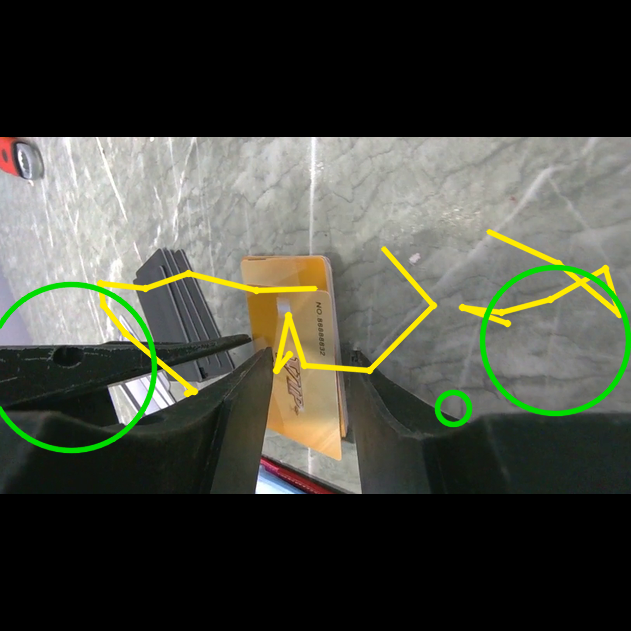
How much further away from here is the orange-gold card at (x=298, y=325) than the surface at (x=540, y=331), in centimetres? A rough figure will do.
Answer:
5 cm
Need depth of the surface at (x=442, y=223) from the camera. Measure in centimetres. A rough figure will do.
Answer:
11 cm
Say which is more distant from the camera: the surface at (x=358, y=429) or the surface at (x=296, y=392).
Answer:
the surface at (x=296, y=392)
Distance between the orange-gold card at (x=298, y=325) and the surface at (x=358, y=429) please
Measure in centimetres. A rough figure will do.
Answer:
6 cm
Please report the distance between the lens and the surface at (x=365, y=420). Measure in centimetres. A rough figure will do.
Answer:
9 cm
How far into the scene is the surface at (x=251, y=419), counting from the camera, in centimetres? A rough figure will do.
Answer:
11 cm
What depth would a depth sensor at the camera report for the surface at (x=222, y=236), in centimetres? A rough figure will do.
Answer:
19 cm
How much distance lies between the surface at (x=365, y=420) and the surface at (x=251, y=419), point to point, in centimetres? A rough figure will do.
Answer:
4 cm
